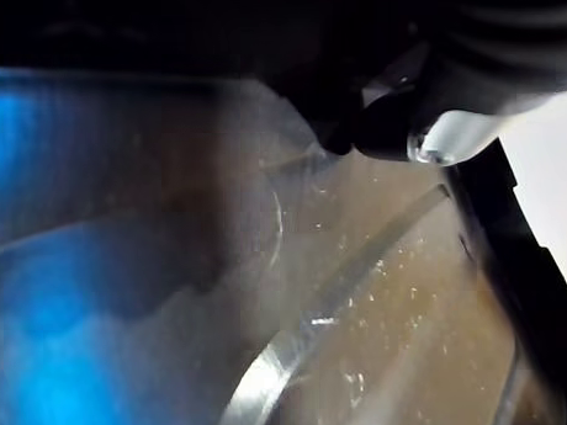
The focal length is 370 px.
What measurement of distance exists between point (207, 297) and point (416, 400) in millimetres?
96

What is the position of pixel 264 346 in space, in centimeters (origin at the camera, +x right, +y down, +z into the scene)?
(-0.5, 3.5, 9.7)

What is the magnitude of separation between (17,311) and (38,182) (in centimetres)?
2.2

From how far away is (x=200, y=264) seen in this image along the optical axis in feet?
0.279

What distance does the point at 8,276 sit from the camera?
58 mm

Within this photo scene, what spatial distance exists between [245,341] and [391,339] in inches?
2.56

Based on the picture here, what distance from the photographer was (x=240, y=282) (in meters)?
0.095

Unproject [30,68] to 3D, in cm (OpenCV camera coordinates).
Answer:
(-4.4, -2.5, 6.0)

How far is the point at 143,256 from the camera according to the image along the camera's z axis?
0.074 meters

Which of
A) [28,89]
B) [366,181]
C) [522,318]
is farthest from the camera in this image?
[522,318]

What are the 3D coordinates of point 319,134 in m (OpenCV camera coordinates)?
(0.011, -0.024, 0.112)

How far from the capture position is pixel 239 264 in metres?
0.095

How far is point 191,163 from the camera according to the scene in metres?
0.083

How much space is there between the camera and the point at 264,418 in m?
0.088

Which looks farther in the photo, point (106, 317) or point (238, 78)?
point (238, 78)

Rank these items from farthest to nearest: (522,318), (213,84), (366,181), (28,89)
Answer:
(522,318) → (366,181) → (213,84) → (28,89)

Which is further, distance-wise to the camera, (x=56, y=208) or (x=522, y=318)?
(x=522, y=318)

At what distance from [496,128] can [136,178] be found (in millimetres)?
67

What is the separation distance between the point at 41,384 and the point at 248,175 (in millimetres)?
62

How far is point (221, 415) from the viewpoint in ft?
0.264

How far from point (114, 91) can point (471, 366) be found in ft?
0.573

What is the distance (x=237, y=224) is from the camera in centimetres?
9.4

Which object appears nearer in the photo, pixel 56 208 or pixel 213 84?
pixel 56 208
